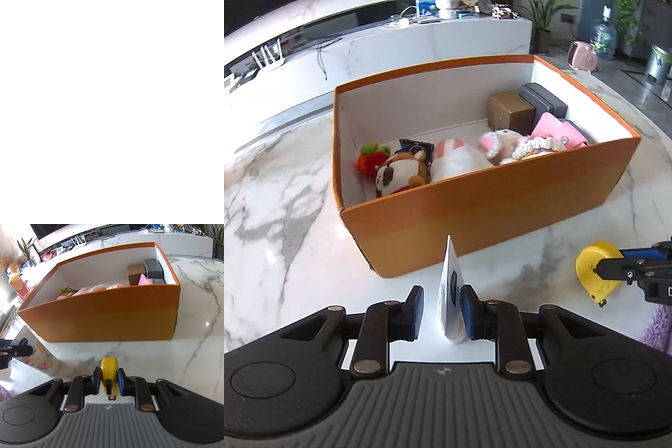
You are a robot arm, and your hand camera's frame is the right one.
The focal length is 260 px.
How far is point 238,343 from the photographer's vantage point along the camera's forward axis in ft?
0.64

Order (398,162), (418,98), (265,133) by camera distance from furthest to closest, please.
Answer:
(265,133)
(418,98)
(398,162)

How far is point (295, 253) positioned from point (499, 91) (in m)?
0.36

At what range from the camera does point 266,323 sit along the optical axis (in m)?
0.21

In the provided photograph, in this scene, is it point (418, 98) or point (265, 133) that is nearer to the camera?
point (418, 98)

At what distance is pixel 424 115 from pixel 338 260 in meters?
0.23

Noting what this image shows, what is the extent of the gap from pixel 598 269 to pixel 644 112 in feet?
5.78

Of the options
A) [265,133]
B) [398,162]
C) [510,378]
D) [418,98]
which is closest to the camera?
[510,378]

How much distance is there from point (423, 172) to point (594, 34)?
2.66 meters

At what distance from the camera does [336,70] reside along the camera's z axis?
4.120 feet

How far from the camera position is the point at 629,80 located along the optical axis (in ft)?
5.03

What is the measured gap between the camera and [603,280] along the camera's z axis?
0.645 feet

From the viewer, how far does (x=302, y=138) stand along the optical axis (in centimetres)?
38.9

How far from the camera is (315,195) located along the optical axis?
0.31 m

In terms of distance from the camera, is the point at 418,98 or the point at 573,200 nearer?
the point at 573,200

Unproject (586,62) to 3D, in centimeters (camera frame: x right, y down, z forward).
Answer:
(103.3, -120.7, 142.4)

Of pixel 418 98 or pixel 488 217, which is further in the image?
pixel 418 98

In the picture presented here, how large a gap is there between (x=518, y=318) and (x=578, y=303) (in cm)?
17.4

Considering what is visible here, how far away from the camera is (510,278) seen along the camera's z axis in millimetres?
237

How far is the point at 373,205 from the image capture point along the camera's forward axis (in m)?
0.16

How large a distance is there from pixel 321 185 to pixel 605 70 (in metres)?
2.33

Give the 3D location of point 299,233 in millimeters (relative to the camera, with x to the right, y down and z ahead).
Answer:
(-179, 11, 275)

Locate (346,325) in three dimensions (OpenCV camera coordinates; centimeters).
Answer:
(-3.8, 3.8, 8.5)
